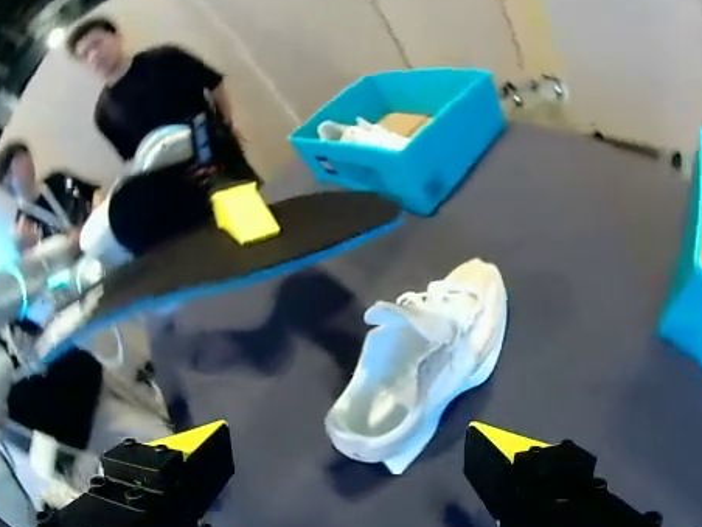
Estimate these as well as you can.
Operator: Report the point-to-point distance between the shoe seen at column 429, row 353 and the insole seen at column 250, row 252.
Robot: roughly 20.4 cm
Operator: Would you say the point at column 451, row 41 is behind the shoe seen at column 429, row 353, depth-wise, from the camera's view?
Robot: yes
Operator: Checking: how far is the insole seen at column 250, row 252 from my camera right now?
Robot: roughly 15.2 cm
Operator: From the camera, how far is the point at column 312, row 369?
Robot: roughly 48.1 cm
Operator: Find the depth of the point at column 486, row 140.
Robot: roughly 58.0 cm
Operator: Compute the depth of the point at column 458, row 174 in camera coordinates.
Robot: roughly 56.4 cm
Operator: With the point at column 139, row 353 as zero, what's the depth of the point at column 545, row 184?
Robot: roughly -143.4 cm
